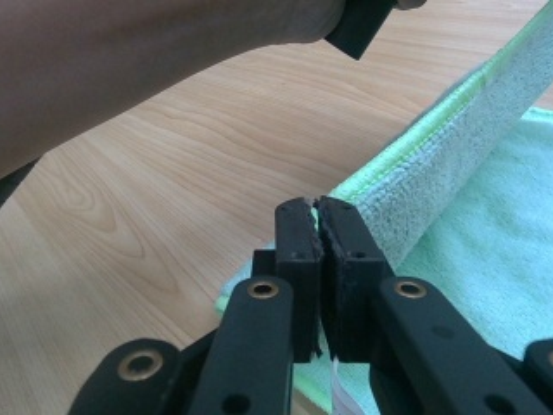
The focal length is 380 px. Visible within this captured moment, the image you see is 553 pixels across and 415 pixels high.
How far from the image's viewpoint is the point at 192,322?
18.9cm

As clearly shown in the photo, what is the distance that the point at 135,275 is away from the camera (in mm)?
219

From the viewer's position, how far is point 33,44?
11.4cm

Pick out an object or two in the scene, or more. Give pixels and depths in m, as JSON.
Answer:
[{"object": "forearm", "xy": [90, 78], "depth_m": 0.127}]

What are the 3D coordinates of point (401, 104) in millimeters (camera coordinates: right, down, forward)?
(101, -83, 300)

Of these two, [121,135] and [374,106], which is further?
[121,135]

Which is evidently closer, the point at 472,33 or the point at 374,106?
the point at 374,106

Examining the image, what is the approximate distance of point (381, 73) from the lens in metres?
0.346

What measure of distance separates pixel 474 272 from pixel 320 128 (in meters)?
0.161

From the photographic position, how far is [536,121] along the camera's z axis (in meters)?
0.254

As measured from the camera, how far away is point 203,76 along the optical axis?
421mm

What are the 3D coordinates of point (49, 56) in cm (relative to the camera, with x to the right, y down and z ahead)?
(-7.1, -4.7, 11.7)

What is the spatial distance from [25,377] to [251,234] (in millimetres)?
134

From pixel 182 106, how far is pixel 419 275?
284mm

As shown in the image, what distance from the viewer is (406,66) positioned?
1.141ft

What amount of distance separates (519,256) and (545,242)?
16 mm

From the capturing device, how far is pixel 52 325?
20.3 cm

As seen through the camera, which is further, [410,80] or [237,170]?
[410,80]
